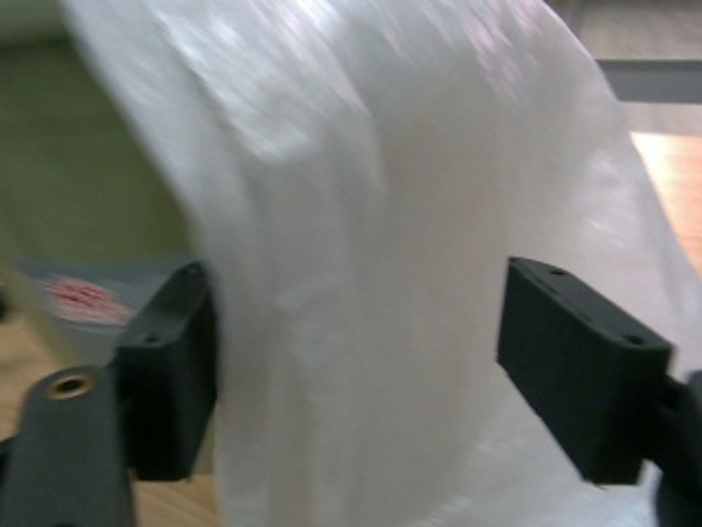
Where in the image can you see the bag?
(376, 207)

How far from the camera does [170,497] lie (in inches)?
8.07

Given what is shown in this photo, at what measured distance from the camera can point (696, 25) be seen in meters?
3.640

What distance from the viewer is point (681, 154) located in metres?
0.470

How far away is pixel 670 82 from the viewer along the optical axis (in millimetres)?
1634

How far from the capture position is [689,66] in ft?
5.229

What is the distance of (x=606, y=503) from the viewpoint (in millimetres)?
191
